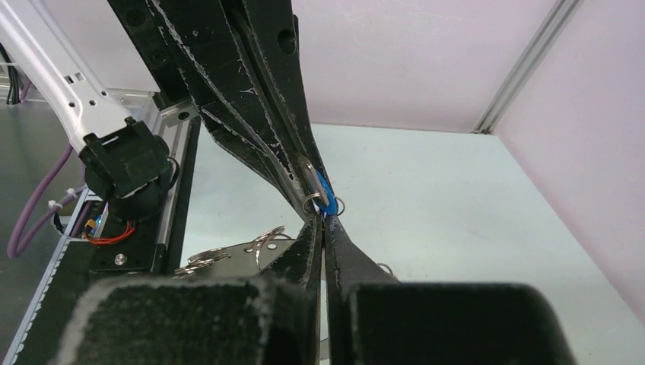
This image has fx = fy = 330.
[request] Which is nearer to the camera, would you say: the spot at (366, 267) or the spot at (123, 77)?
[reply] the spot at (366, 267)
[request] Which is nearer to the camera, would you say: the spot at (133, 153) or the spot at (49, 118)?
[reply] the spot at (133, 153)
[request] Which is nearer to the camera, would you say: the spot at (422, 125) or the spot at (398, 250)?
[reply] the spot at (398, 250)
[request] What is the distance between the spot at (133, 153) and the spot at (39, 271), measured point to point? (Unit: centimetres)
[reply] 19.2 cm
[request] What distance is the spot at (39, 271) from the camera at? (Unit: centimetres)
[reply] 39.9 cm
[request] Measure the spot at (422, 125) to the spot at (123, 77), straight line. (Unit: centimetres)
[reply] 69.5 cm
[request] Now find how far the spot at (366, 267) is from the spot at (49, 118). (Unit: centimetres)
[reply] 71.4 cm
